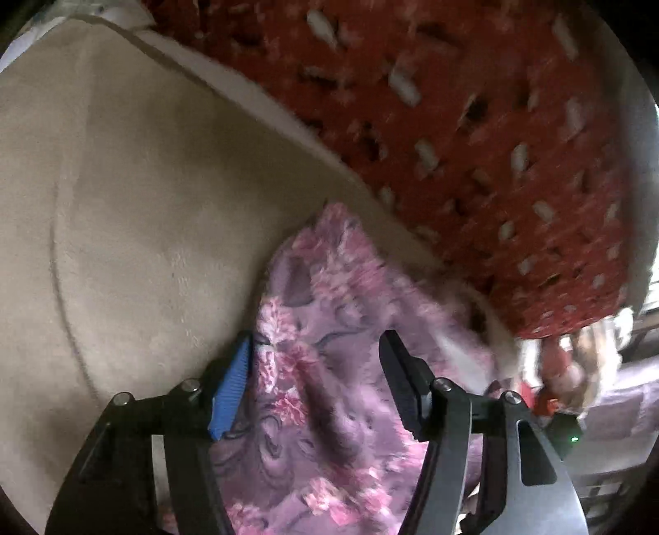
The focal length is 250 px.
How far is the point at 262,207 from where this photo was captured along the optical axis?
162 millimetres

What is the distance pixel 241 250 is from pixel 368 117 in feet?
0.507

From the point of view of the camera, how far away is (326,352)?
13.0 centimetres

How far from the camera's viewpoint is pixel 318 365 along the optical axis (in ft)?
0.409

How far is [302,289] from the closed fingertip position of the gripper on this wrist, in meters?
0.027

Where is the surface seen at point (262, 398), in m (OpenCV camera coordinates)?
(-0.027, 0.058, 0.103)

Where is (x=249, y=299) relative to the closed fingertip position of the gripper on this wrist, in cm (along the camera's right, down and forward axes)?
(-4.2, -1.7, 1.5)

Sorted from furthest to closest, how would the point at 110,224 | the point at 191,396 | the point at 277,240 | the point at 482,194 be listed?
the point at 482,194
the point at 277,240
the point at 110,224
the point at 191,396

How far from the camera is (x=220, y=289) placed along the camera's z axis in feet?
0.450

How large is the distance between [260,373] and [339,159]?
205 mm

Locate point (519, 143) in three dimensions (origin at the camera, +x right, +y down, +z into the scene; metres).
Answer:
(0.164, -0.105, 0.142)

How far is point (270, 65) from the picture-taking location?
16.1 centimetres

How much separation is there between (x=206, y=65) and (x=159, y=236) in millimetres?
167

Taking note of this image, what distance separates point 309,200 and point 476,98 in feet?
0.513

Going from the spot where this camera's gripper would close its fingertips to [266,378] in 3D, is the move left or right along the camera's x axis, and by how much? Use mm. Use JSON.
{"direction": "left", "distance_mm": 25}

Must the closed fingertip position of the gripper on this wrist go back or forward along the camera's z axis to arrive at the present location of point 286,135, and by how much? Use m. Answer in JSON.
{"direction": "forward", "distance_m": 0.060}

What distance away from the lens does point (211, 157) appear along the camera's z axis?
0.147 m

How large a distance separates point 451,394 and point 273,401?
0.253 feet

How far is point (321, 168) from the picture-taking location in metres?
0.203

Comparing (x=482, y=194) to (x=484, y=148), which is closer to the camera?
(x=484, y=148)

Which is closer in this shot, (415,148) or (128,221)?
(128,221)

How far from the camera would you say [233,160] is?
156 mm

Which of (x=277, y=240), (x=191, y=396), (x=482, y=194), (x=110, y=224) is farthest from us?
(x=482, y=194)

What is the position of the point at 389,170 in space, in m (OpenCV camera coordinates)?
(0.068, -0.099, 0.235)

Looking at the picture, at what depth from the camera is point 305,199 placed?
0.185 metres

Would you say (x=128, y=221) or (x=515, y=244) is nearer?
(x=128, y=221)

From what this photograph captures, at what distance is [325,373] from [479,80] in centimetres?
22.0
